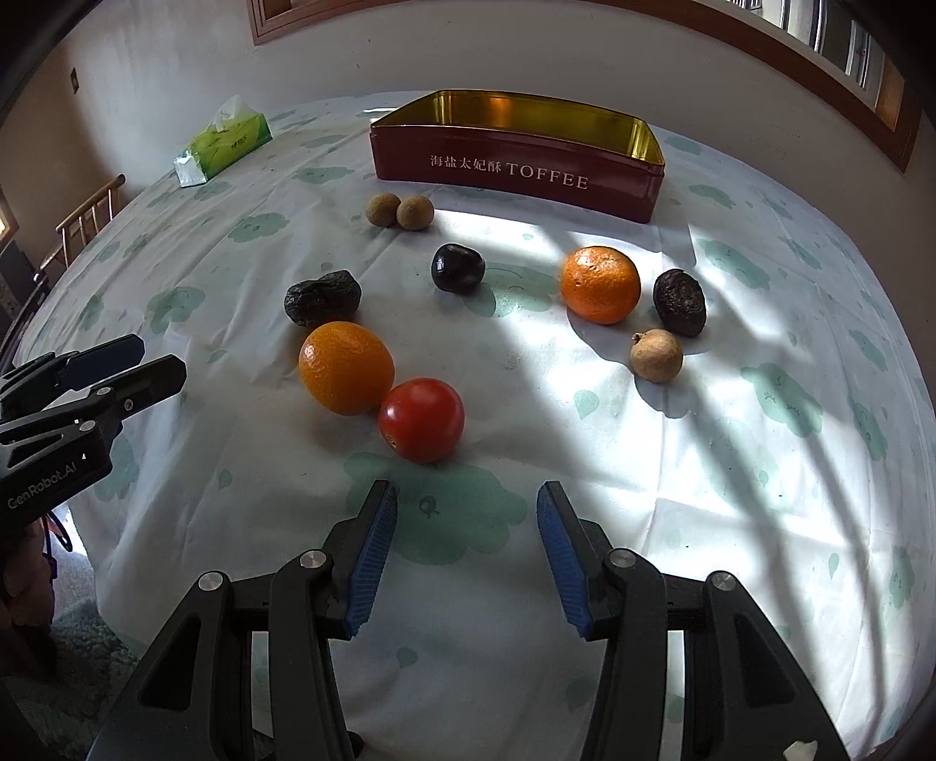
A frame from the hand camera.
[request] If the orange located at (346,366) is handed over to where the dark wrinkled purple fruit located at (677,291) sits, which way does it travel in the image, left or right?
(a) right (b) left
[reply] a
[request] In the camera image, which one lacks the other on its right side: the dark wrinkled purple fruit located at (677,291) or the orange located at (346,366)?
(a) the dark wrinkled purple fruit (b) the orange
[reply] a
